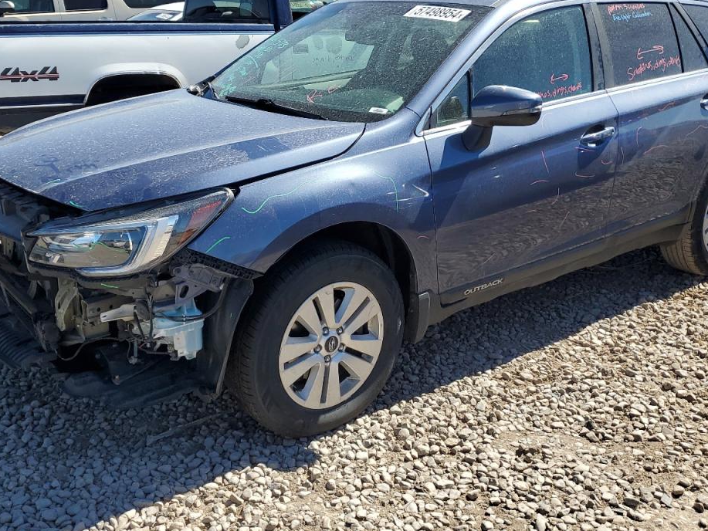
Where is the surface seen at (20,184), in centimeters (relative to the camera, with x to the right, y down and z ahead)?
(-139, -34, 314)

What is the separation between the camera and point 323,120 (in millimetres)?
3512

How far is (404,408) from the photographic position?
3.74 metres

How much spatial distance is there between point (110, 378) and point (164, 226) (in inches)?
28.5

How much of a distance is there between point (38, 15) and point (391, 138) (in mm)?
10028

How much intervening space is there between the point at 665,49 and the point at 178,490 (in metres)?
3.67

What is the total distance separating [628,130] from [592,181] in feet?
1.31

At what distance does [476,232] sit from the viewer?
3646mm

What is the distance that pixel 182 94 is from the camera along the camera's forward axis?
4385 mm

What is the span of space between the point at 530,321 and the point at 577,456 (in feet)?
4.48

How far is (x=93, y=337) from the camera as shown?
3087 mm

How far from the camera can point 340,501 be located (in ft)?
10.2

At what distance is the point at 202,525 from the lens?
2.94 m

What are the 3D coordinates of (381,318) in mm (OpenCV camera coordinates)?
(123, 234, 3437)

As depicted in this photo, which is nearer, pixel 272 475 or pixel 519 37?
pixel 272 475

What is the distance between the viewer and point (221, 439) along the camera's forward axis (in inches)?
135

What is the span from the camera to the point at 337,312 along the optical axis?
3291 millimetres

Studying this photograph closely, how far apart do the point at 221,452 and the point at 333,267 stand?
959mm

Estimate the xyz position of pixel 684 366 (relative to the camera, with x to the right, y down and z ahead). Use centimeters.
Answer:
(178, 54, 422)

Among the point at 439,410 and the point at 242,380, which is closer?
the point at 242,380

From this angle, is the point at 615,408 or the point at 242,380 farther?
the point at 615,408
